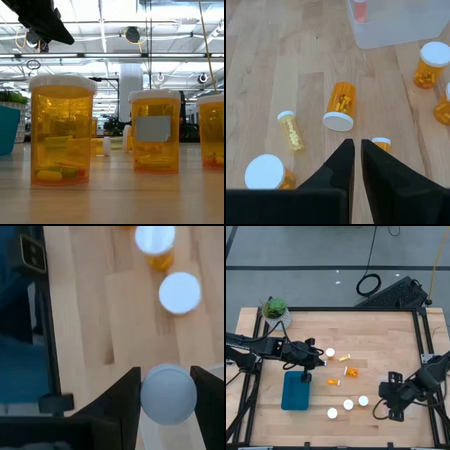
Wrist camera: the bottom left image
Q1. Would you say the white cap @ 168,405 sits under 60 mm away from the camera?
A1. nope

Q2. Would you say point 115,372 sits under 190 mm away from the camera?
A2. nope

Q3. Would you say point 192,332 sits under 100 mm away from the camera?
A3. nope

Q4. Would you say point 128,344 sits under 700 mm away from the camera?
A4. yep

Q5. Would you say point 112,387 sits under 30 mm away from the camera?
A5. nope

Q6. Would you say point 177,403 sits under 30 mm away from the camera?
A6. nope

